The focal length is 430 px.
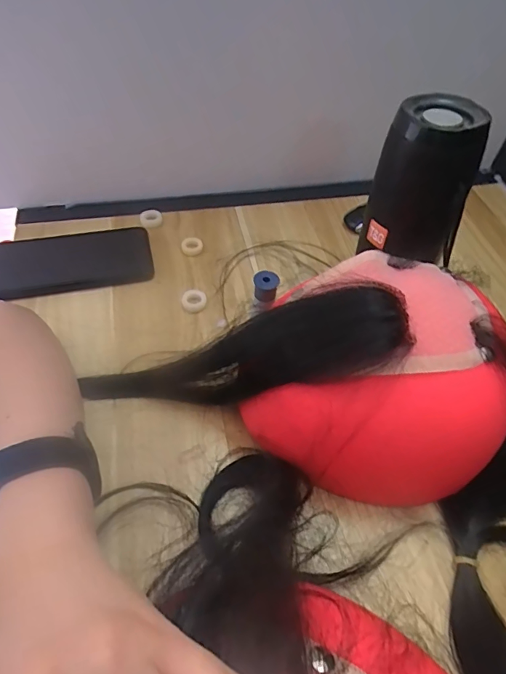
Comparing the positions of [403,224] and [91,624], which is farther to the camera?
[403,224]

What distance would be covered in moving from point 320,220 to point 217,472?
32.1 centimetres

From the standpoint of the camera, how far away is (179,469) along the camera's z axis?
0.315m

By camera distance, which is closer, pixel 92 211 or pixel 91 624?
pixel 91 624

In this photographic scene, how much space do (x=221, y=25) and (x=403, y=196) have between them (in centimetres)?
16.6

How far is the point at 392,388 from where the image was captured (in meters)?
0.241

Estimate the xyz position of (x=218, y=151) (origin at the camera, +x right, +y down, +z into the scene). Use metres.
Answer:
(-0.038, -0.203, 0.472)

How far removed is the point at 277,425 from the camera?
0.284 metres

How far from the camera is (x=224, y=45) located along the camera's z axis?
0.278 metres

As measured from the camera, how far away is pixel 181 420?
33.9 cm

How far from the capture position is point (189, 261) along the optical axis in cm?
45.3

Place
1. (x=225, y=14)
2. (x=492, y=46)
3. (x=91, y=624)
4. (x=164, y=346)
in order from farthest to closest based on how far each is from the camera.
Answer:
1. (x=492, y=46)
2. (x=164, y=346)
3. (x=225, y=14)
4. (x=91, y=624)

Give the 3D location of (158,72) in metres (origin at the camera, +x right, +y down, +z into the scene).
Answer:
(-0.065, -0.181, 0.295)

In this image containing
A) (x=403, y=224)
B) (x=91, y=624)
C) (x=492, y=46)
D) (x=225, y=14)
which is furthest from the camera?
(x=492, y=46)

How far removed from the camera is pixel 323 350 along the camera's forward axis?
25.3cm

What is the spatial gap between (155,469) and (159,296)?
0.553ft

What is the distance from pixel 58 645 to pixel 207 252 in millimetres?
376

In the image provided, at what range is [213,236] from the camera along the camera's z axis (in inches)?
18.65

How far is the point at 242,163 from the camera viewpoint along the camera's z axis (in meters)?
0.498

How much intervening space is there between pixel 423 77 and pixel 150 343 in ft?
1.238

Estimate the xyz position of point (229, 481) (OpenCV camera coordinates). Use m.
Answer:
(-0.016, 0.101, 0.301)

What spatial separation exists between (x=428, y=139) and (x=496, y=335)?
0.141m

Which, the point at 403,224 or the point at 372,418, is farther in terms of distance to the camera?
the point at 403,224
